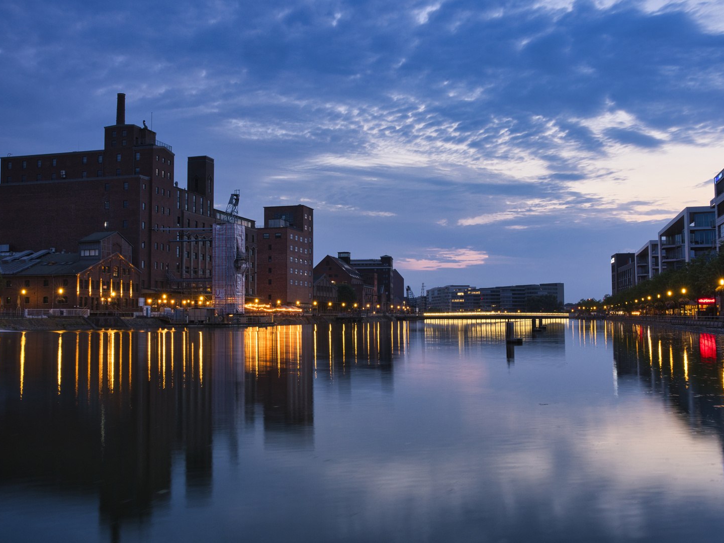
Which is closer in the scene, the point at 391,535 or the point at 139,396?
the point at 391,535

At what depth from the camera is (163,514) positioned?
8.36 m

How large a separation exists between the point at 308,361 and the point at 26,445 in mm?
20970

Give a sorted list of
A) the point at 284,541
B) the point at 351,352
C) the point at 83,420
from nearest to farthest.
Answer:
the point at 284,541 < the point at 83,420 < the point at 351,352

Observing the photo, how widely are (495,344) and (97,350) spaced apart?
32901mm

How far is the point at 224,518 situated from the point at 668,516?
6328mm

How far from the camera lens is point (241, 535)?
758 cm

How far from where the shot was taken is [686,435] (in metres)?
13.2

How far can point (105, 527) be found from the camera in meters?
7.88

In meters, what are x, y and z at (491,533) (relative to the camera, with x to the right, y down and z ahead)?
(1.73, 3.51, 7.70)

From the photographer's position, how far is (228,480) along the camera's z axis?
32.5 ft

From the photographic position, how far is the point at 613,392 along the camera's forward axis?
20.7 m

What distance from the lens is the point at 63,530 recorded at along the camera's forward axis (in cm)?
778

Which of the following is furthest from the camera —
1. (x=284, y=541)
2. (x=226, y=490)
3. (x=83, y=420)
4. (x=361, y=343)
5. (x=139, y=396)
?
(x=361, y=343)

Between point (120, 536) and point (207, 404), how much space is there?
32.6 feet

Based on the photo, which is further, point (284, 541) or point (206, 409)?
point (206, 409)

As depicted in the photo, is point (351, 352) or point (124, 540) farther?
point (351, 352)

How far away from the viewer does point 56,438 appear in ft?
42.5

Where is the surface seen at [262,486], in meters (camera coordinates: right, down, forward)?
(-1.65, 3.56, 9.58)

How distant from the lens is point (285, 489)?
9.42 m

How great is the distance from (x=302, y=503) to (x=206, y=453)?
376cm

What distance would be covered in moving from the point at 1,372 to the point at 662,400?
27.1 m

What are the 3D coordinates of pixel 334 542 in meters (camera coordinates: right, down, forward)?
(-0.35, 3.47, 7.40)
